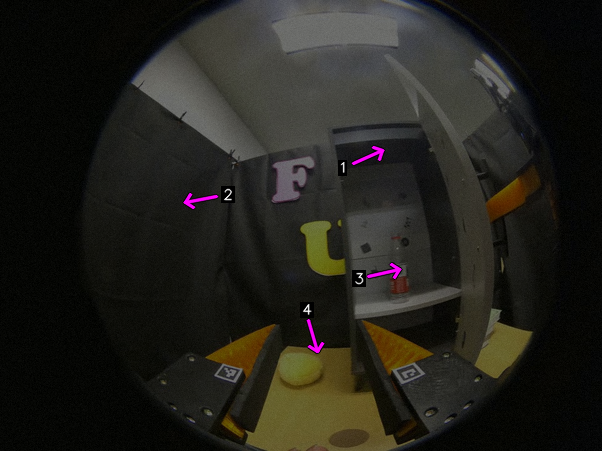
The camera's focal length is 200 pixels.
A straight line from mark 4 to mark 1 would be 1072 millimeters long.
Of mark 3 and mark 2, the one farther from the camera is mark 2.
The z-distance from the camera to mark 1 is 642 millimeters.
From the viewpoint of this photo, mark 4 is 815 millimeters away.
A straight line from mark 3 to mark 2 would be 1152 millimeters long.
